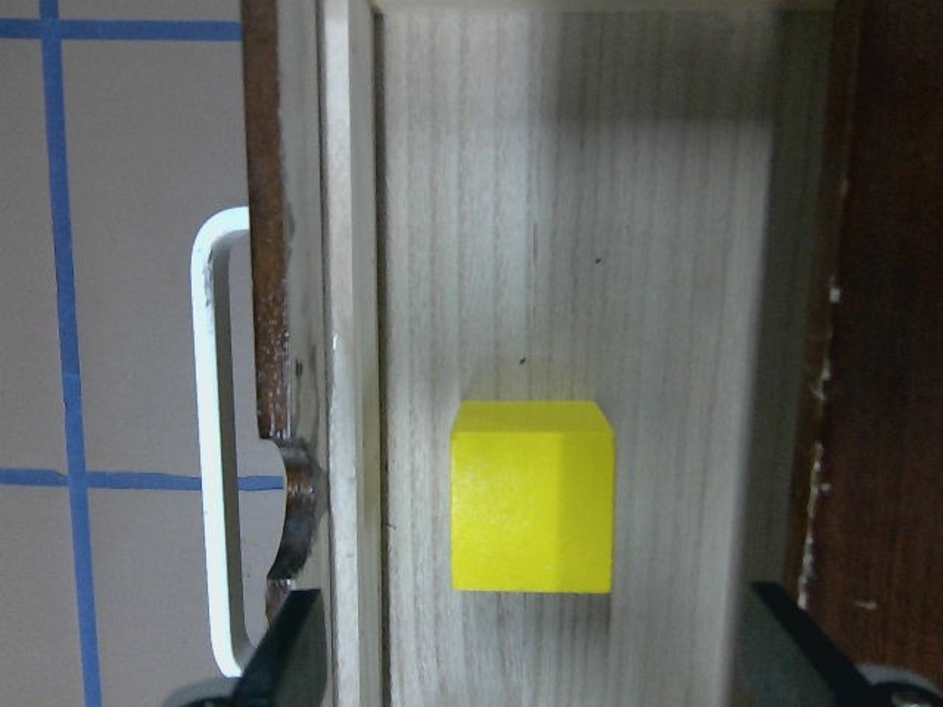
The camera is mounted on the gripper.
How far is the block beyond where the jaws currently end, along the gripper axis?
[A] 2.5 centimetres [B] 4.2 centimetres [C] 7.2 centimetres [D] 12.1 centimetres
[B] 4.2 centimetres
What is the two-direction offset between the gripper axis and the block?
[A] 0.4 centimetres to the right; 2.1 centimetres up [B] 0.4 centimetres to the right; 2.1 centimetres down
[A] 0.4 centimetres to the right; 2.1 centimetres up
